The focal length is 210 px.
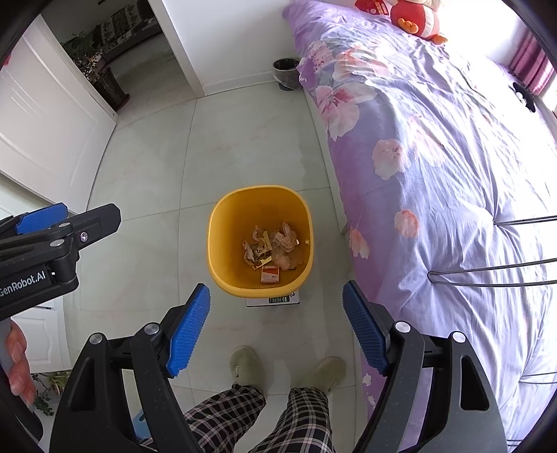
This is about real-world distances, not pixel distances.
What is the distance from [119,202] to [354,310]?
1262 mm

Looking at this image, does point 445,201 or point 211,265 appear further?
point 211,265

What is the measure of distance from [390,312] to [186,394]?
2.889 ft

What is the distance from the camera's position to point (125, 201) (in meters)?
0.941

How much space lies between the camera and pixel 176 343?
73 millimetres

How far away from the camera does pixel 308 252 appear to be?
43.5 cm

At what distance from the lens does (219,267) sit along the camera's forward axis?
0.440m

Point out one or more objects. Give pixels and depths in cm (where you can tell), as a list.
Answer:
- floor [156,167]: 97.6 cm
- bed [434,174]: 29.7 cm
- flat card [273,300]

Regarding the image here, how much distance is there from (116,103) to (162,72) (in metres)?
0.514

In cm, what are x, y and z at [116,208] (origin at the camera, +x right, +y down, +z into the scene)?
(-10.3, -1.3, 10.7)

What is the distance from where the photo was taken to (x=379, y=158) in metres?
0.333

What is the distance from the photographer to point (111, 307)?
78.1 cm

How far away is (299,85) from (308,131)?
1.137ft

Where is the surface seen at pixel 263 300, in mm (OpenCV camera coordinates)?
(-46, 207, 605)

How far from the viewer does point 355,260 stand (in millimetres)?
383

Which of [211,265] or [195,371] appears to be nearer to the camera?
[211,265]

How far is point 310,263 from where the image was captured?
0.387 metres
